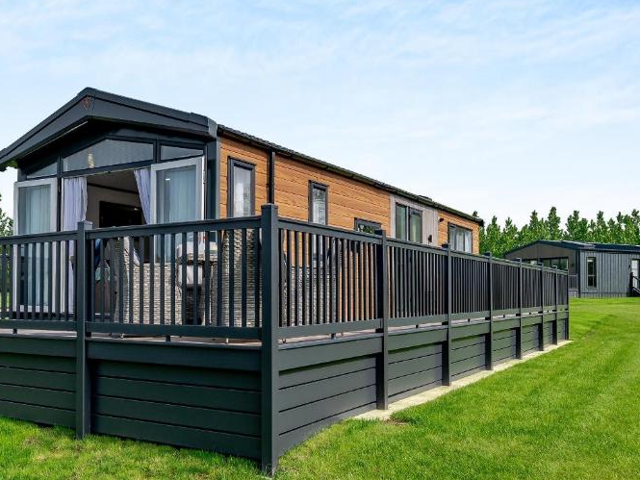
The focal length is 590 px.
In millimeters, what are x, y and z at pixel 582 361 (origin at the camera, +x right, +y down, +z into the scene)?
(3924, 1836, 9212)

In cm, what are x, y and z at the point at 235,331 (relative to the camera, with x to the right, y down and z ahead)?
(-59, 64, 406)

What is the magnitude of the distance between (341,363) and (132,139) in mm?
4651

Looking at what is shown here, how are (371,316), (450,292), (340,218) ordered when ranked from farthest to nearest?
(340,218), (450,292), (371,316)

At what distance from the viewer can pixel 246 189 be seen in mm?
7907

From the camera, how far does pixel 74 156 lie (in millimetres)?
8354

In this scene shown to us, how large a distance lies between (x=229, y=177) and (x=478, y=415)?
162 inches

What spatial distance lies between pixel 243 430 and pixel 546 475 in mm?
2006

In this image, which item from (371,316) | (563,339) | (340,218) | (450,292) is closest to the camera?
(371,316)

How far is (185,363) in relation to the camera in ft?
14.0

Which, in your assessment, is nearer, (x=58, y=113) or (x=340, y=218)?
(x=58, y=113)

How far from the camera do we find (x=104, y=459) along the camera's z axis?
13.5 feet

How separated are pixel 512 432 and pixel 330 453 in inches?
64.4

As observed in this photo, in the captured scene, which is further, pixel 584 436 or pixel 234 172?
pixel 234 172

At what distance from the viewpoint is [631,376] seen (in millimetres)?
7733

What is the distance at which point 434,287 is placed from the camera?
6.84m

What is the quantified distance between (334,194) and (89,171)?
13.3 ft

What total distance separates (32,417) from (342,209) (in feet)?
21.3

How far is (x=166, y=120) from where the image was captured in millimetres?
7370

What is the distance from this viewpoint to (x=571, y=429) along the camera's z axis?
4.99 meters

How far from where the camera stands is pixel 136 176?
7.92 metres

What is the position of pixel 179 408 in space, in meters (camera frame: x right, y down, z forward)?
(-1.07, 1.28, 4.35)

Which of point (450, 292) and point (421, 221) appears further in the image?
point (421, 221)
